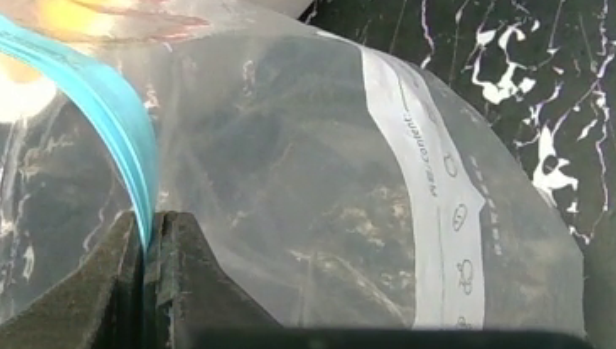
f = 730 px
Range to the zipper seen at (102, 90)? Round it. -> 0.14 m
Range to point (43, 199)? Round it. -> 0.20 m
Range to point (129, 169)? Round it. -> 0.13 m
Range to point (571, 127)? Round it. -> 0.36 m
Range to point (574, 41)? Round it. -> 0.37 m
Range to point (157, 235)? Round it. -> 0.13 m
